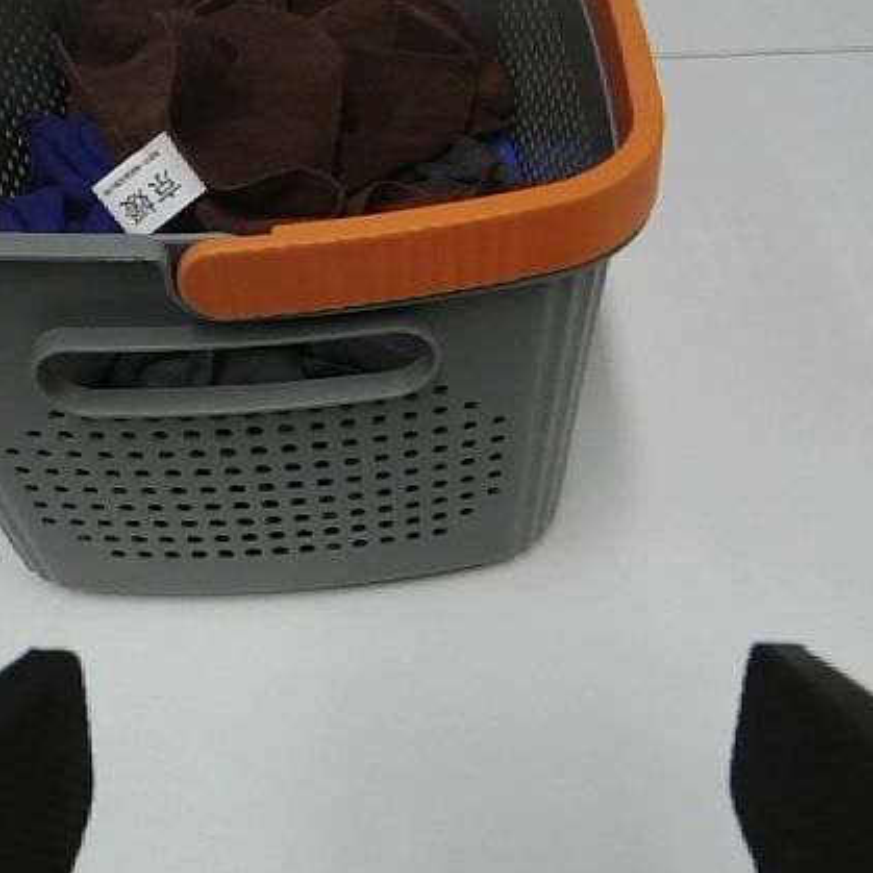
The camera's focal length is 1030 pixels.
Which way and how far, horizontally and vertically, to line the fingers up with the orange-rimmed grey basket @ 436,238? [cm] Leave out the unit. Use signs: + is right and up.

(0.9, 2.8)

How far forward until the jaws are level with the orange-rimmed grey basket @ 436,238? [cm] Leave out the unit.

17.2

